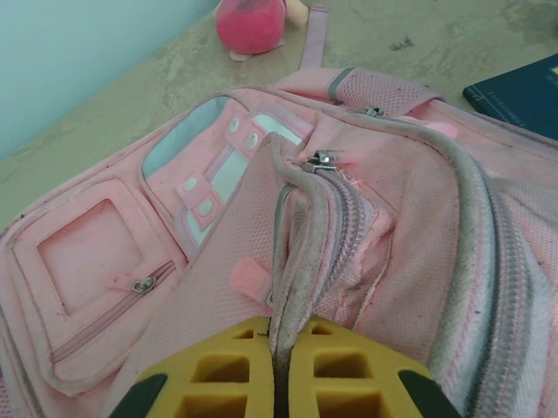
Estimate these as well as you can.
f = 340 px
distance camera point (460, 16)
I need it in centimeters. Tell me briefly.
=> The distance between the lens and point (460, 16) is 42.2 centimeters.
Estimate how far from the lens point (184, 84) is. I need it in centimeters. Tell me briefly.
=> Point (184, 84) has a depth from the camera of 43.0 centimeters.
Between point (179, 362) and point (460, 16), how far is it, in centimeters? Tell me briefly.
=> As the crow flies, point (460, 16) to point (179, 362) is 51.1 centimeters.
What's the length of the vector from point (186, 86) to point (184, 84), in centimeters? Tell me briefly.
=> Point (186, 86) and point (184, 84) are 0.6 centimeters apart.
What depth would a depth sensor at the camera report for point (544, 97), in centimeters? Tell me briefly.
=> The camera sees point (544, 97) at a depth of 33.2 centimeters.
